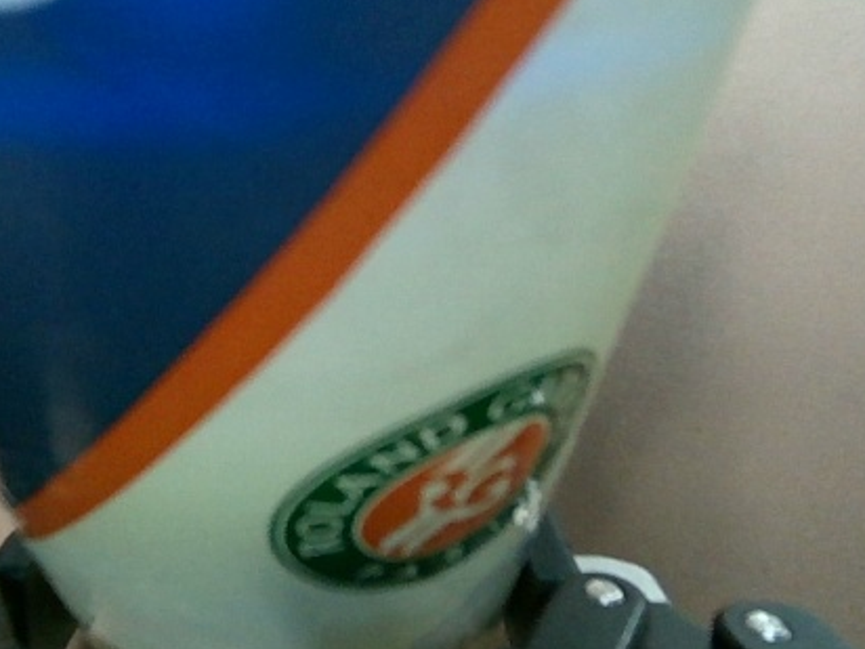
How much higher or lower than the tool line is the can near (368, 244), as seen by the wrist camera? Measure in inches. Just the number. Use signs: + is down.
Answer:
-2.8
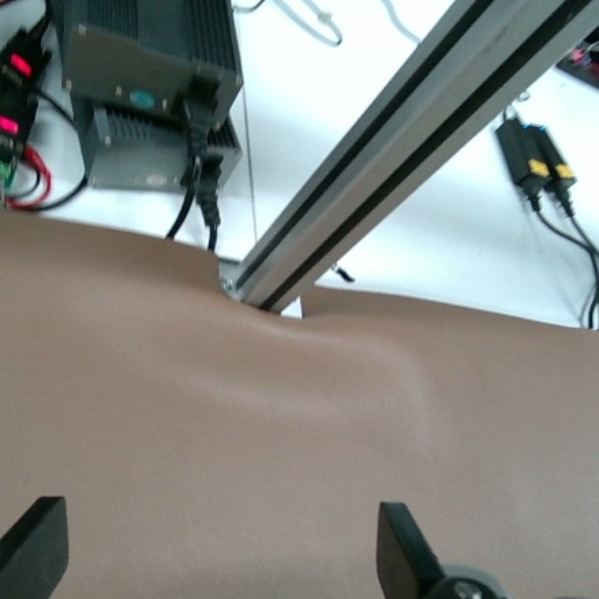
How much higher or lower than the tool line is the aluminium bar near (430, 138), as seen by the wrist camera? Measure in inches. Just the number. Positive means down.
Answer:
-5.8
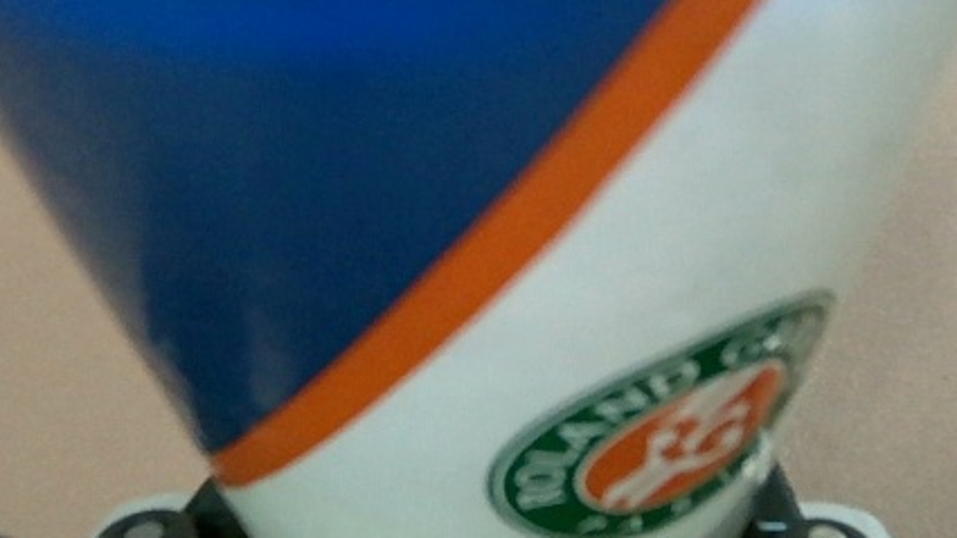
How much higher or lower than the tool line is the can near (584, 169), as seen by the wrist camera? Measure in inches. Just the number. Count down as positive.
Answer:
-2.7
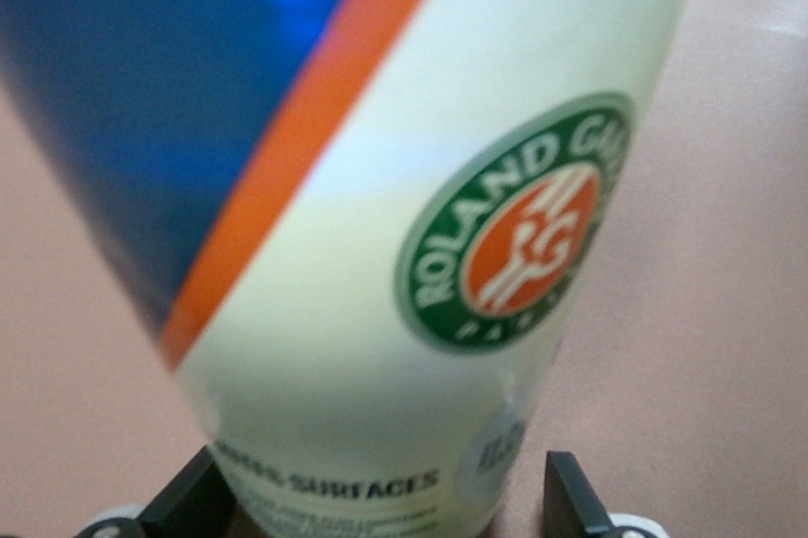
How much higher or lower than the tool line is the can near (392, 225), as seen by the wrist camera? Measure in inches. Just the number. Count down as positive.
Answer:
-3.1
